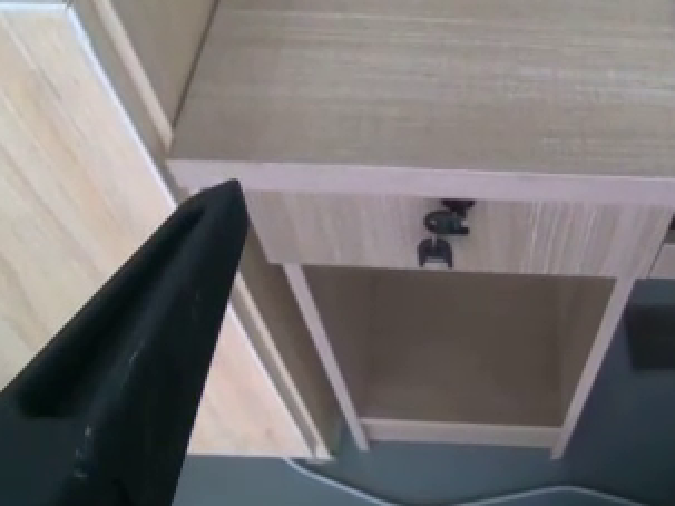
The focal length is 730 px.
Question: Find the distance between point (587, 346) and the camera.
Answer: Point (587, 346) lies at roughly 71.4 cm from the camera.

Question: Determine whether point (277, 382) is positioned farther from the camera than point (328, 163).
Answer: Yes.

Question: depth from camera for point (248, 3)
Answer: The camera sees point (248, 3) at a depth of 51.3 cm.

Question: Estimate how far from the lens point (243, 397) is.
Answer: The camera is separated from point (243, 397) by 81.5 cm.

Question: Find the depth of point (386, 143).
Answer: Measured from the camera, point (386, 143) is 43.4 cm away.

Question: how far away is point (513, 500) from the camera in this shot
Answer: Point (513, 500) appears at a camera distance of 100.3 cm.

